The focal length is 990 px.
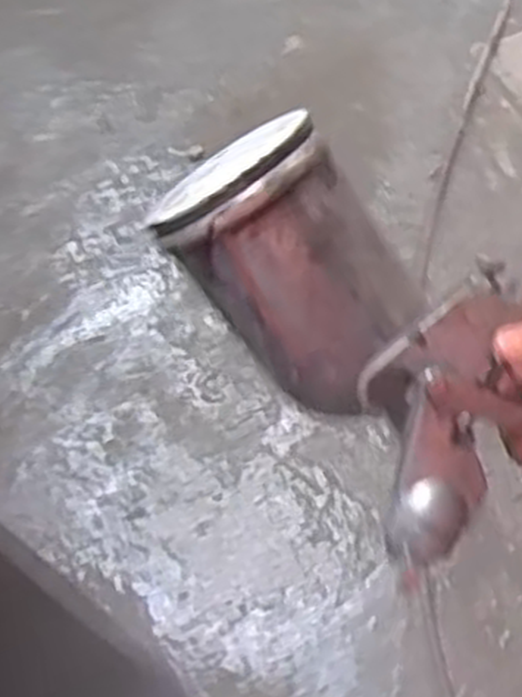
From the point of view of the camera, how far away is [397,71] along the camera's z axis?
1411mm

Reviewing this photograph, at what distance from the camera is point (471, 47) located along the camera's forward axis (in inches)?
55.62

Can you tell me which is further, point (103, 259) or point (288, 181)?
point (103, 259)

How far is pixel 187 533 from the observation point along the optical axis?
1.20m

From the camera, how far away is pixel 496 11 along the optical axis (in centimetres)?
143.4

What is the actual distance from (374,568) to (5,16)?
1012mm

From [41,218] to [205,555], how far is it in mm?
524

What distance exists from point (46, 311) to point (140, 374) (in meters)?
0.17

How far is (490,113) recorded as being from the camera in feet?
4.45

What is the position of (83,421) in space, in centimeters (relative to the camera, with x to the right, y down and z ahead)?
(-21.6, 8.6, 126.8)

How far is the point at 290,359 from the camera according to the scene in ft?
1.27

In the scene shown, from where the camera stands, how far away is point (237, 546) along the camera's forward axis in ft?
3.89

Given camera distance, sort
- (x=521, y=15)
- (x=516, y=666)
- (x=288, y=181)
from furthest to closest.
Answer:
(x=521, y=15)
(x=516, y=666)
(x=288, y=181)

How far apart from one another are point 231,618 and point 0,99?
2.727 feet

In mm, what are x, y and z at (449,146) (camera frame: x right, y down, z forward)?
(263, -282, 1348)

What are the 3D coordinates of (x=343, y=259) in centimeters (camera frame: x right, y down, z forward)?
(3.1, -3.4, 37.6)

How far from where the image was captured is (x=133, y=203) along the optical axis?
1357 mm

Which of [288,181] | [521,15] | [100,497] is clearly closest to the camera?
[288,181]

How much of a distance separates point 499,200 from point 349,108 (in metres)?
0.26

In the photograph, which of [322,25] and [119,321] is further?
[322,25]

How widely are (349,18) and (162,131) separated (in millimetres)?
338

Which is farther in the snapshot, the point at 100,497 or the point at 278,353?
the point at 100,497

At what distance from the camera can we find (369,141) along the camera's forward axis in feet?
4.48
